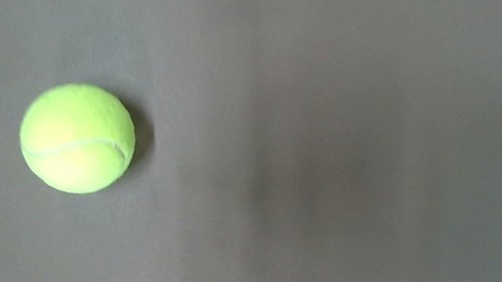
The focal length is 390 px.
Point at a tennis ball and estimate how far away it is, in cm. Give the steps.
Position in the image: (76, 127)
Edge pixels: (21, 145), (134, 131)
Apparent size = √((134 - 21)² + (145 - 131)²) = 114 px
Physical size ≈ 6.6 cm
Depth = focal length × physical size / apparent size = 390 × 6.6 / 114 = 22.6 cm
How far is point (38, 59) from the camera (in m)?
0.26
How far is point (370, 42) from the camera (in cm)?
26.8
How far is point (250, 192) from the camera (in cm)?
27.6
